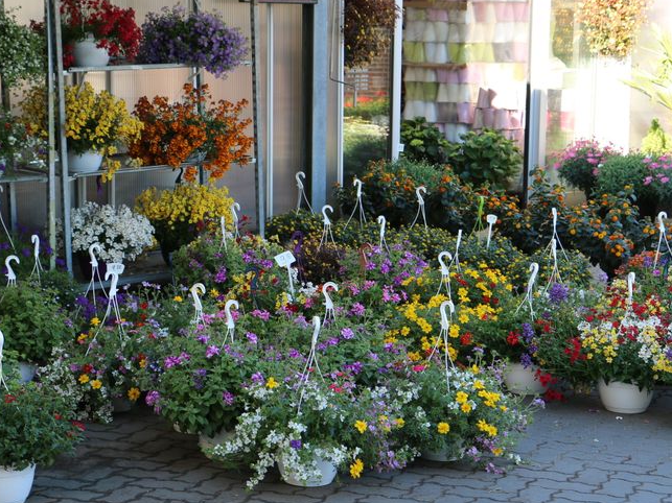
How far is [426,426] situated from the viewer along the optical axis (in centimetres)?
556

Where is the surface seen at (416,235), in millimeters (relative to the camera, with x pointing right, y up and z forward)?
(611, 123, 8960)

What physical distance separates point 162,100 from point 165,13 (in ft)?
2.50

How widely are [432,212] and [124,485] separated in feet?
17.6

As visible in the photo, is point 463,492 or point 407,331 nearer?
point 463,492

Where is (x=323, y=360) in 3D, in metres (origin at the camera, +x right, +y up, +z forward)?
(-0.06, -0.53, 5.78)

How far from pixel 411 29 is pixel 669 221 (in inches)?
163

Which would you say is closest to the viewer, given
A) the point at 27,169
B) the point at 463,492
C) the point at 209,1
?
the point at 463,492

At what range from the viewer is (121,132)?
26.1 feet

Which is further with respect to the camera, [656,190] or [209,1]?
[656,190]

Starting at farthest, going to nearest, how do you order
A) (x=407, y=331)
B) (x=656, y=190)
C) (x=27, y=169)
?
(x=656, y=190) > (x=27, y=169) > (x=407, y=331)

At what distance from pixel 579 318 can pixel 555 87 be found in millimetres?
6571

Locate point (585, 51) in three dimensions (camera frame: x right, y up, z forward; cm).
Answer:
(279, 223, 1317)

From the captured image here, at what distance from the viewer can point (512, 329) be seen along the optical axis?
6954 millimetres

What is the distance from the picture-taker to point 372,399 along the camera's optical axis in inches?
221

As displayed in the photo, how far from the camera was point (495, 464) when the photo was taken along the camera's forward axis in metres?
5.83

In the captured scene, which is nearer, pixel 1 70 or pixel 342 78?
pixel 1 70

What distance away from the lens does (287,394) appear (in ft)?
17.9

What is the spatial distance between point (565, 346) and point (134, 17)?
4.13 m

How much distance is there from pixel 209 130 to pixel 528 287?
282cm

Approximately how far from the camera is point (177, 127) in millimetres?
8386

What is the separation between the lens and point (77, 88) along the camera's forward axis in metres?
7.91

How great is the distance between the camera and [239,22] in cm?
987
